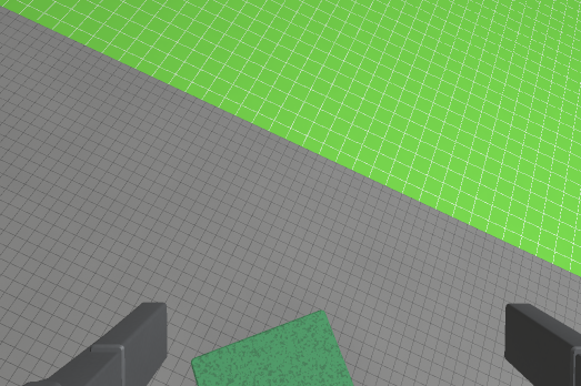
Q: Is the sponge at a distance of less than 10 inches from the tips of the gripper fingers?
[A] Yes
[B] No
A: A
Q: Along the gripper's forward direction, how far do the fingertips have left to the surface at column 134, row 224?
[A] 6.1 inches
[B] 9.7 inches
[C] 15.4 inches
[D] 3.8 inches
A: B
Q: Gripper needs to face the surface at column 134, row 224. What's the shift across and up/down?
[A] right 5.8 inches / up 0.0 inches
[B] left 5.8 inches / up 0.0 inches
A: B
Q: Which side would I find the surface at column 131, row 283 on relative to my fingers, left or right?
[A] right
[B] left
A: B
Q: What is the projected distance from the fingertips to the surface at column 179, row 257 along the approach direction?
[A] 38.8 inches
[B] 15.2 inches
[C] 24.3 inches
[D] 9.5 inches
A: D
